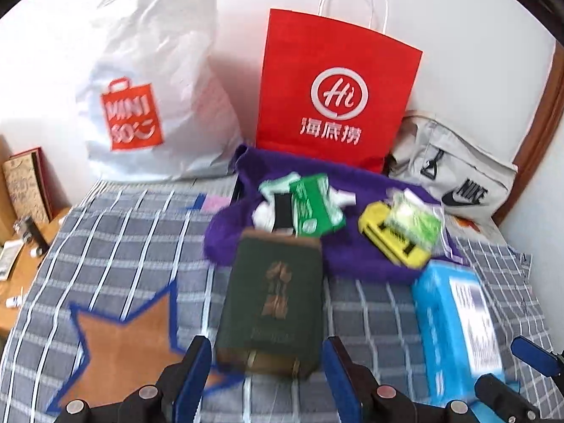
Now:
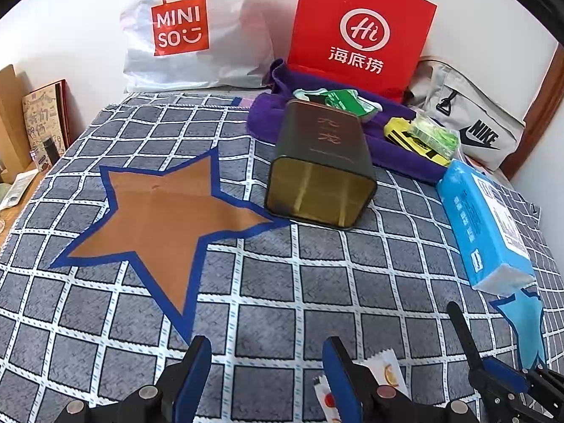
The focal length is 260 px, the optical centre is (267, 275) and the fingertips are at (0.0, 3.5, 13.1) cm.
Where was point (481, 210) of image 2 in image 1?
[450, 332]
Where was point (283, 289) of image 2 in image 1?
out of view
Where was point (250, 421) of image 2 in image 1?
out of view
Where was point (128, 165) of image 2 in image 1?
[94, 304]
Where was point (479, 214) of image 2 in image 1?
[448, 337]
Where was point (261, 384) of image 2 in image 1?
out of view
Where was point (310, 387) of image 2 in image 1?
out of view
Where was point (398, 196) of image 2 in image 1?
[364, 320]
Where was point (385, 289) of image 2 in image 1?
out of view
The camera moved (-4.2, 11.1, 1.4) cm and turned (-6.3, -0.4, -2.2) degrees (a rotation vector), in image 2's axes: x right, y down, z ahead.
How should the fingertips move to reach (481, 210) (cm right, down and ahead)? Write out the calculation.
In image 1: (450, 332)
Lens distortion: too large to triangulate
Depth by eye ≈ 19.8 cm
Right of the camera ≈ 22.6 cm
Down from the camera ≈ -6.9 cm
Offset = (right, down, depth) - fingertips = (22.6, -6.9, 19.8) - (0.0, 3.5, 13.1) = (22.6, -10.4, 6.7) cm
Between the fingers? no
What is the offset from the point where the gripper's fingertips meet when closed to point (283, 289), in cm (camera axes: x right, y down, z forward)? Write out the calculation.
In image 1: out of view, so can't triangulate
Depth by eye ≈ 17.9 cm
Right of the camera = (x - centre x) * depth / focal length = (283 - 267) * 17.9 / 260 = 1.1 cm
Down from the camera = (y - centre y) * depth / focal length = (289 - 275) * 17.9 / 260 = 1.0 cm
Offset = (right, down, depth) - fingertips = (1.1, 1.0, 17.9) - (0.0, 3.5, 13.1) = (1.1, -2.5, 4.8) cm
Between the fingers? no
